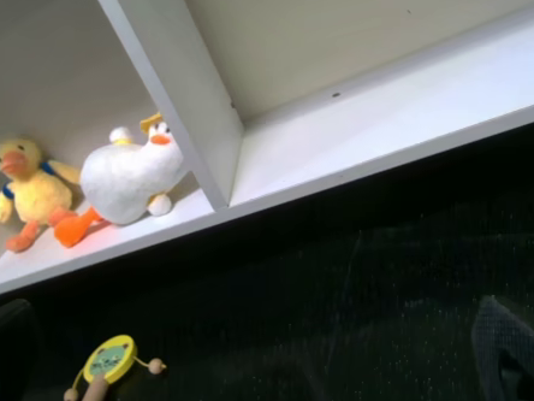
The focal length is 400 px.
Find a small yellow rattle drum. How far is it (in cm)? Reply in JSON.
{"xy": [113, 357], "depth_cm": 35.0}
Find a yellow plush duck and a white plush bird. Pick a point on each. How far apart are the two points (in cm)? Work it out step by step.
Yellow plush duck: pixel (36, 193), depth ≈ 46.3 cm
White plush bird: pixel (132, 172), depth ≈ 34.8 cm
Offset in the image plane ≈ 14.2 cm
Depth offset = 46.3 - 34.8 = 11.5 cm
Straight-line distance = sqrt(offset in the image plane^2 + depth offset^2) = sqrt(14.2^2 + 11.5^2) = 18.3 cm
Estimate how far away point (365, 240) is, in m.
0.350
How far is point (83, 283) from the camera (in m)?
0.516
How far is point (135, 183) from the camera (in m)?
0.350
